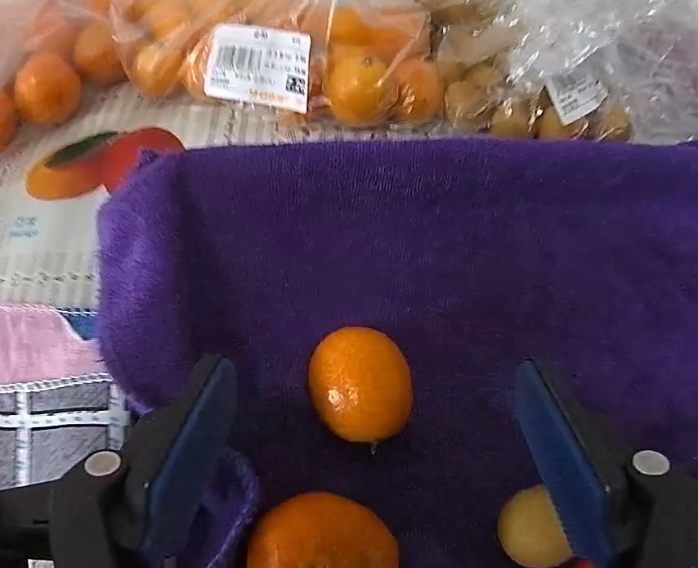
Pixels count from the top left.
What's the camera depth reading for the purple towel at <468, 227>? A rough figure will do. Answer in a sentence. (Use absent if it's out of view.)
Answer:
The distance from the camera to the purple towel at <468, 227> is 198 mm.
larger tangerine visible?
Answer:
yes
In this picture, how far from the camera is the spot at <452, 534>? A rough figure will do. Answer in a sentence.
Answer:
The distance from the camera to the spot at <452, 534> comes out to 145 mm.
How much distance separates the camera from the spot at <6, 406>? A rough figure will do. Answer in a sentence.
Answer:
The spot at <6, 406> appears at a camera distance of 155 mm.
